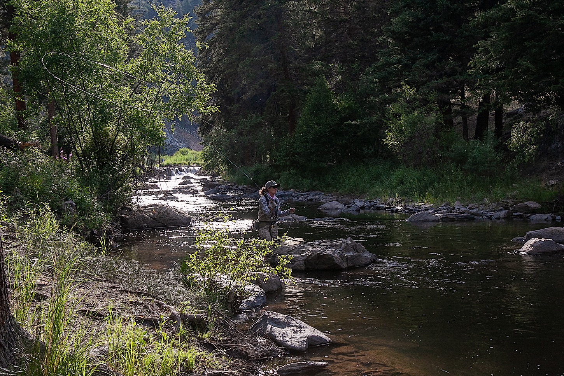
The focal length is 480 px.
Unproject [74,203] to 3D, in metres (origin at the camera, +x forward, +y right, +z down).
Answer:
(11.30, -4.87, 0.36)

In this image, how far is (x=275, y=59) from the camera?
3372 centimetres

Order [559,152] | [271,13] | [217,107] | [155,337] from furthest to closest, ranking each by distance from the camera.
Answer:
[271,13]
[559,152]
[217,107]
[155,337]

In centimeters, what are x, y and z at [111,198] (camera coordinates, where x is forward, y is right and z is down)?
(1480, -523, 33)

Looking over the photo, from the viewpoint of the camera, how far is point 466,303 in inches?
293

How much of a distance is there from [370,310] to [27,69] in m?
11.8

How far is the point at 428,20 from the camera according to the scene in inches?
925

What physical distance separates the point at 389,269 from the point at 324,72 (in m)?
25.3

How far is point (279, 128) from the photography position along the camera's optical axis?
3672cm

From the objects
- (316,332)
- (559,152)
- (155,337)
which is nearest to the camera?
(155,337)

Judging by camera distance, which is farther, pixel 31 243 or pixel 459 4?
pixel 459 4

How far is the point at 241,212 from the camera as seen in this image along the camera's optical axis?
20.8m

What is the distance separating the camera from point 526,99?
18.1 metres

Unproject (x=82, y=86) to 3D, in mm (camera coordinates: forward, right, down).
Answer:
(13633, -5653, -2873)

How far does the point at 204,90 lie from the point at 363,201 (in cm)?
1113

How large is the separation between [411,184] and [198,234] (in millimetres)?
18202

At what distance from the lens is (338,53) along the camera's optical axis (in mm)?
34156

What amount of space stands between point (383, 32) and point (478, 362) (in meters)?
28.3

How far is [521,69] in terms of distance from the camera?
1723cm

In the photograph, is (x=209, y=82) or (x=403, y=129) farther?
(x=209, y=82)

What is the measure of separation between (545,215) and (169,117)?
12.8 metres

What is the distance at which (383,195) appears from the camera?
24.3 meters

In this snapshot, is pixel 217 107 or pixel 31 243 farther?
pixel 217 107
